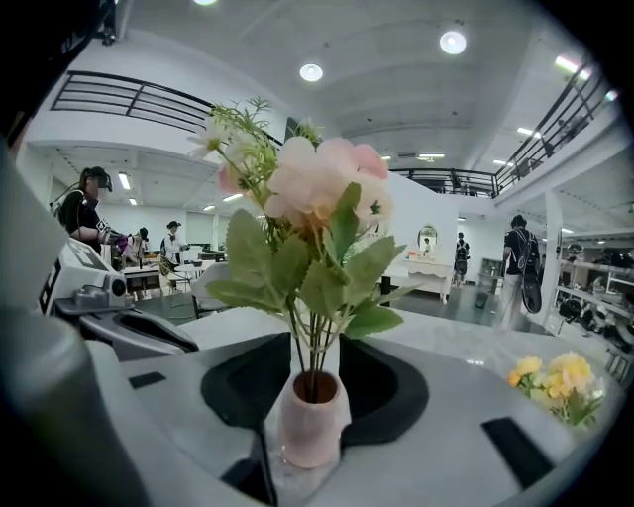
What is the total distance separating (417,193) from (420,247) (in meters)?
1.139

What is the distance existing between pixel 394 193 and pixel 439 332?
10.638ft

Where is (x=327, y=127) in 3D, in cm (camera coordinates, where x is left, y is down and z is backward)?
(-35.7, -461.1, -432.4)

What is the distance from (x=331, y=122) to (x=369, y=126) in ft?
4.627

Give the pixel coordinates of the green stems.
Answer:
(312,338)

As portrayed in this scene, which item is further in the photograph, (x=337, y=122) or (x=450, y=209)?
(x=337, y=122)

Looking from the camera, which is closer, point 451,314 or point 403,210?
point 451,314

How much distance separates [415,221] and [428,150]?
4.854 m

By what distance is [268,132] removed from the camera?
302.0cm

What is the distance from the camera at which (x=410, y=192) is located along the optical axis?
107.49 inches

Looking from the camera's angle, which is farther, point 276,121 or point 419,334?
point 276,121

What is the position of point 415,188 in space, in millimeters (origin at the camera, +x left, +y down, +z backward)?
(-2085, -1452, -2680)

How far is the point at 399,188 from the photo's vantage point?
2812mm

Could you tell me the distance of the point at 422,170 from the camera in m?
3.757

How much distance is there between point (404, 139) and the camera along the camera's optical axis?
444.6 cm

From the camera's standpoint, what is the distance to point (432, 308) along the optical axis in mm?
2169

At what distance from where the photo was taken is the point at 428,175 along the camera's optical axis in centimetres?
376.9

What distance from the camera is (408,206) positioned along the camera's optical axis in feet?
9.135

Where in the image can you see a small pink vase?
(312, 421)
